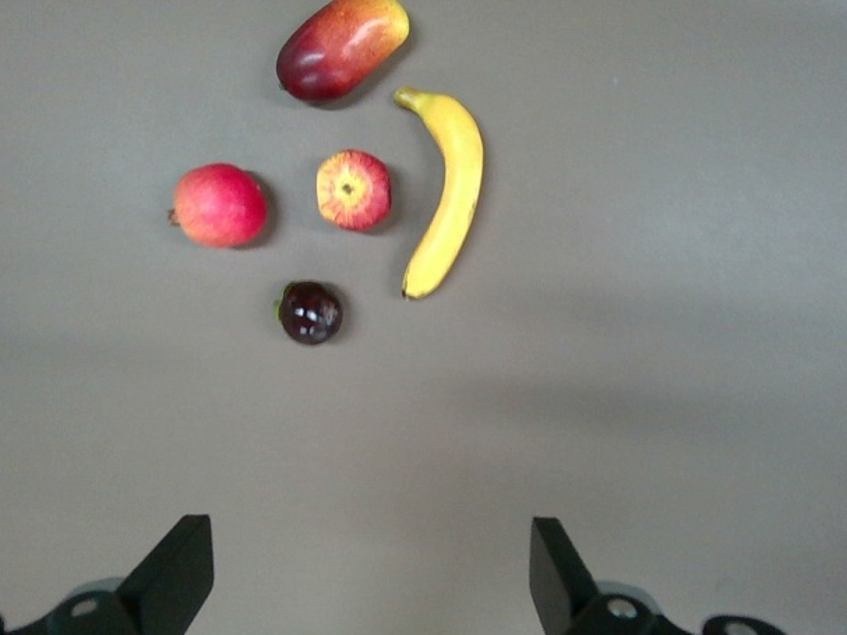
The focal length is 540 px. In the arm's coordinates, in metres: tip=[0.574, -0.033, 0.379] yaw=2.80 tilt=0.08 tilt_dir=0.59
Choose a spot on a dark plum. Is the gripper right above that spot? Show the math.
Dark plum: pixel (310, 311)
Spot straight below the gripper: (412, 345)
Gap right in the picture ≈ -0.091 m
Gap up in the picture ≈ 0.040 m
Picture right, in the arm's axes = (cos(yaw), sin(yaw)) = (cos(2.80), sin(2.80)) = (-0.942, 0.335)
Picture up, in the arm's axes = (-sin(yaw), cos(yaw)) = (-0.335, -0.942)
Move = gap right × picture right + gap up × picture up = -0.091 × (-0.942, 0.335) + 0.040 × (-0.335, -0.942) = (0.072, -0.068) m
Target = tip + move = (0.574, -0.033) + (0.072, -0.068) = (0.646, -0.101) m
Length of the move = √(0.072² + (-0.068)²) = 0.099 m
Lined up (within 0.02 m)? 0.099 ≥ 0.02, so no
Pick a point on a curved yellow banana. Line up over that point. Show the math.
Curved yellow banana: pixel (445, 189)
Spot straight below the gripper: (412, 345)
Gap right in the picture ≈ 0.033 m
Gap up in the picture ≈ 0.148 m
Picture right, in the arm's axes = (cos(yaw), sin(yaw)) = (cos(2.80), sin(2.80)) = (-0.942, 0.335)
Picture up, in the arm's axes = (-sin(yaw), cos(yaw)) = (-0.335, -0.942)
Move = gap right × picture right + gap up × picture up = 0.033 × (-0.942, 0.335) + 0.148 × (-0.335, -0.942) = (-0.081, -0.128) m
Target = tip + move = (0.574, -0.033) + (-0.081, -0.128) = (0.493, -0.161) m
Length of the move = √((-0.081)² + (-0.128)²) = 0.151 m
Lined up to begin with (within 0.02 m)? 0.151 ≥ 0.02, so no
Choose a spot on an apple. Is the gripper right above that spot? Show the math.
Apple: pixel (355, 190)
Spot straight below the gripper: (412, 345)
Gap right in the picture ≈ -0.044 m
Gap up in the picture ≈ 0.145 m
Picture right, in the arm's axes = (cos(yaw), sin(yaw)) = (cos(2.80), sin(2.80)) = (-0.942, 0.335)
Picture up, in the arm's axes = (-sin(yaw), cos(yaw)) = (-0.335, -0.942)
Move = gap right × picture right + gap up × picture up = -0.044 × (-0.942, 0.335) + 0.145 × (-0.335, -0.942) = (-0.007, -0.151) m
Target = tip + move = (0.574, -0.033) + (-0.007, -0.151) = (0.567, -0.184) m
Length of the move = √((-0.007)² + (-0.151)²) = 0.151 m
Lined up (within 0.02 m)? 0.151 ≥ 0.02, so no
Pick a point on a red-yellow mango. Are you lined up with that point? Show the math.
Red-yellow mango: pixel (342, 48)
Spot straight below the gripper: (412, 345)
Gap right in the picture ≈ -0.053 m
Gap up in the picture ≈ 0.261 m
Picture right, in the arm's axes = (cos(yaw), sin(yaw)) = (cos(2.80), sin(2.80)) = (-0.942, 0.335)
Picture up, in the arm's axes = (-sin(yaw), cos(yaw)) = (-0.335, -0.942)
Move = gap right × picture right + gap up × picture up = -0.053 × (-0.942, 0.335) + 0.261 × (-0.335, -0.942) = (-0.038, -0.264) m
Target = tip + move = (0.574, -0.033) + (-0.038, -0.264) = (0.536, -0.297) m
Length of the move = √((-0.038)² + (-0.264)²) = 0.267 m
Lined up (within 0.02 m)? 0.267 ≥ 0.02, so no
